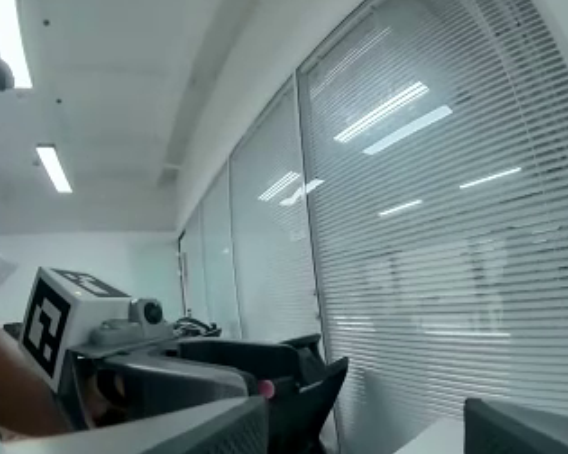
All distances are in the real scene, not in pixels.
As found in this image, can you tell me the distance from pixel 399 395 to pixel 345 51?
4.973ft

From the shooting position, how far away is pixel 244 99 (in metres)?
2.302

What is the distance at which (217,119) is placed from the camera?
303.4cm

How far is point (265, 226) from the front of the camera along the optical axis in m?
1.797

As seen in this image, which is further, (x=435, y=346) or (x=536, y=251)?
(x=435, y=346)

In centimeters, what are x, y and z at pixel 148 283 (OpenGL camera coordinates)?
(-260.5, -100.8, -513.3)

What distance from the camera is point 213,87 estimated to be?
3.405 metres

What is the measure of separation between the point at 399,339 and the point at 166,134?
14.160 feet

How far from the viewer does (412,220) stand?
2.703 ft

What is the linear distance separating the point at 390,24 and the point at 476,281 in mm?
1061

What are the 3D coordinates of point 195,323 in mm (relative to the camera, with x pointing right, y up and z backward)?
(-856, -876, -2510)

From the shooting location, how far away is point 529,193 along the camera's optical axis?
502mm

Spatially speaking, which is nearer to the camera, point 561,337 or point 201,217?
point 561,337

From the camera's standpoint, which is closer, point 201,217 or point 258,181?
point 258,181

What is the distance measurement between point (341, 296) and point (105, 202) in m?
5.590

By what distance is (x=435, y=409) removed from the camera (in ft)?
2.186

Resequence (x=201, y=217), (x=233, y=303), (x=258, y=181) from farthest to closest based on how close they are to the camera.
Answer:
1. (x=201, y=217)
2. (x=233, y=303)
3. (x=258, y=181)

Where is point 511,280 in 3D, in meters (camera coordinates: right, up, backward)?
(0.564, -0.122, -0.524)

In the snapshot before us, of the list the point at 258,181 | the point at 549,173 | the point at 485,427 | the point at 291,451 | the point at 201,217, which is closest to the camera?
the point at 485,427

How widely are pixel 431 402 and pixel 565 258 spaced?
2.009ft

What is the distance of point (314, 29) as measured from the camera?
1410 millimetres

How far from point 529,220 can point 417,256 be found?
363 millimetres

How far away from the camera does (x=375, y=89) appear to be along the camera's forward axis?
1007 mm
